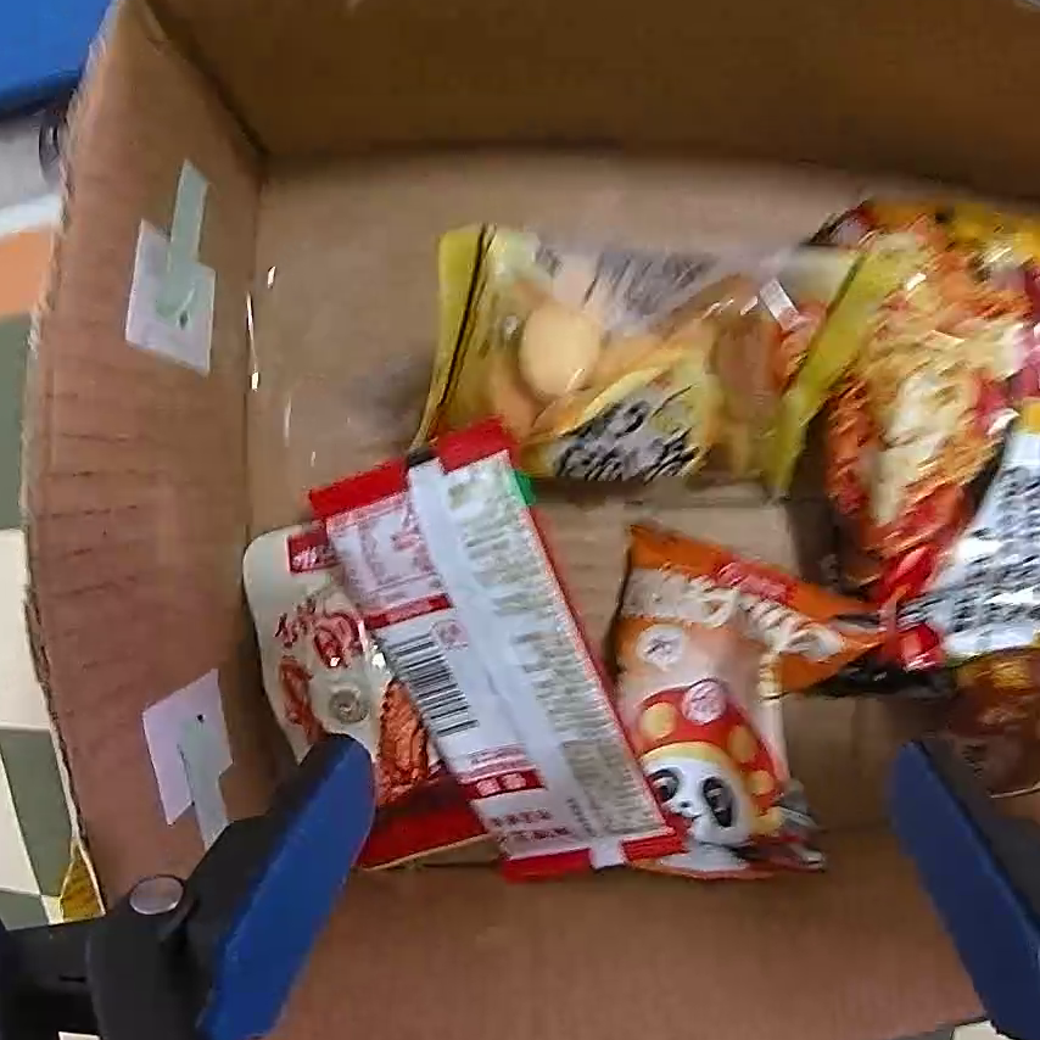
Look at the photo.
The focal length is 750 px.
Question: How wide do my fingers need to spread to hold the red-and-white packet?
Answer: 0.051 m

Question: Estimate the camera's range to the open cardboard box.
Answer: 0.144 m

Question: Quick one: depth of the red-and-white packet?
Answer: 0.200 m

